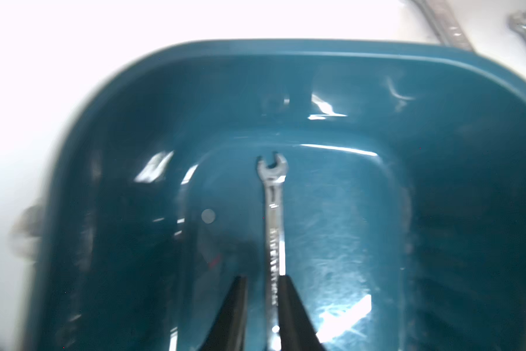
What's the approach distance from the fingertips to the small chromed wrench near (273, 212), in centimetres?
3.0 cm

Where is the small chromed wrench near (273, 212) left-right relative to the gripper fingers, and how far, in centimetres?
0.5 cm right

Does the hand have to go higher or lower in its camera image to point at the small chromed wrench near (273, 212)?
Up

Determine how far the end effector tips are from the storage box near (440, 121). Answer in centimetres.
10.2 cm

